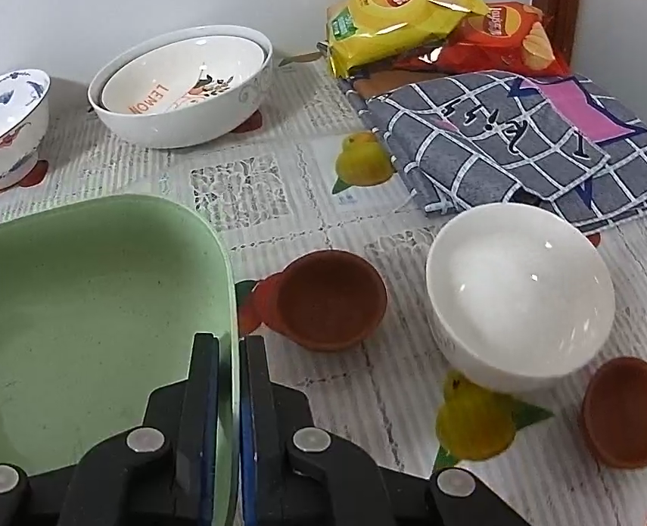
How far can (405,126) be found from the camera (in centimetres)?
36.7

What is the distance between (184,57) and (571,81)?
1.440ft

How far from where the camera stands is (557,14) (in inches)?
22.37

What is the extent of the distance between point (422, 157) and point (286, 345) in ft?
0.572

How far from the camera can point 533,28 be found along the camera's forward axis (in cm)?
42.9

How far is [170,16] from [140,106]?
12.5 centimetres

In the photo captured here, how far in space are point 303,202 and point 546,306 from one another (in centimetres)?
21.1

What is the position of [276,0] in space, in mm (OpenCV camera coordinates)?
(-45, -318, 503)

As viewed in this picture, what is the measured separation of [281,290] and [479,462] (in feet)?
0.541

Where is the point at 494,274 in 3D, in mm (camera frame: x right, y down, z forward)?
(117, 9, 302)

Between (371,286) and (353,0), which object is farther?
(353,0)

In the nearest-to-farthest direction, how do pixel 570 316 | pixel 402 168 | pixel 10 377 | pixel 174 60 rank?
pixel 10 377
pixel 570 316
pixel 402 168
pixel 174 60

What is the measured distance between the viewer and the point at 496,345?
11.73 inches

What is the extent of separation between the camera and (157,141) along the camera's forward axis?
0.404 meters

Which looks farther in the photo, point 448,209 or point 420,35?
point 420,35

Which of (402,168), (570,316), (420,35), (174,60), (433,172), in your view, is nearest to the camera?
(570,316)

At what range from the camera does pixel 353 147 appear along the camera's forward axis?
0.418 metres

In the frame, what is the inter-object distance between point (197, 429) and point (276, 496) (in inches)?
0.79

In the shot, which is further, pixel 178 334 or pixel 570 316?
pixel 570 316

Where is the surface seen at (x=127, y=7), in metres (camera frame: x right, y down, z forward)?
(-0.220, -0.302, 0.455)

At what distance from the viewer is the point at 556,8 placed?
0.562 m

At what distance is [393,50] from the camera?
1.499 ft

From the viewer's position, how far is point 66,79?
490mm
